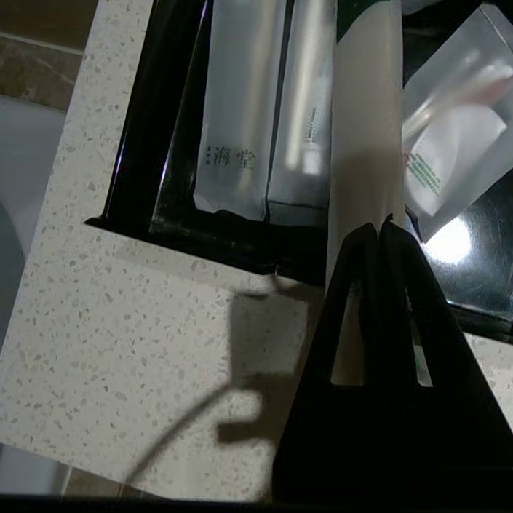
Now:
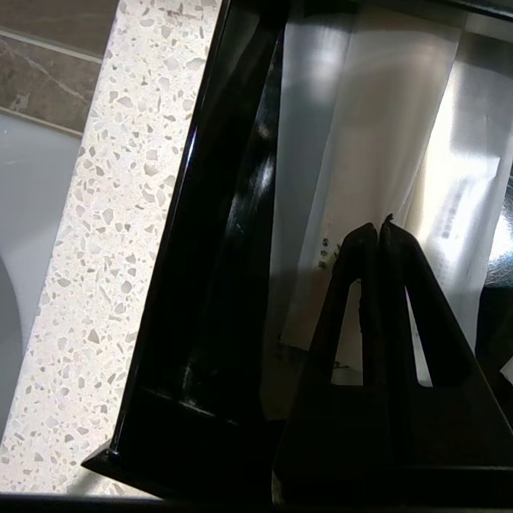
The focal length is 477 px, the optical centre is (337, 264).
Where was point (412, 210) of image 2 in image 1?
[301, 62]
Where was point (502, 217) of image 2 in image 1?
hidden
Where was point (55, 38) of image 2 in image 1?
[60, 40]
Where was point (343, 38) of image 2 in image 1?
out of view
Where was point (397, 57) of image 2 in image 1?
out of view
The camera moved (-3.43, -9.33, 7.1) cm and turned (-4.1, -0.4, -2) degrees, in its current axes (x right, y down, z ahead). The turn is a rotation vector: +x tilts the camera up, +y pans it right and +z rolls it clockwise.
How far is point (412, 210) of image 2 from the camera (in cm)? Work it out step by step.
Match in image 1: (301, 62)
Lens distortion: small
Without the rotation = (301, 62) rotated by (4.1, 0.4, 2) degrees = (311, 19)
Shift in y = 19 - 210 = -191 px
Pixels from centre = 19 - 264 = -245 px
Depth = (focal length * move down - pixels from centre * move ahead) / shift = (477 * (-9.33) - (-245) * 7.1) / (-191) = (-4450.41 - (-1739.5)) / (-191) = -2710.91 / (-191) = 14.2 cm
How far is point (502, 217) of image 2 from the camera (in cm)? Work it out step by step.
Match in image 1: hidden, so can't triangulate
Depth ~ 15.7 cm
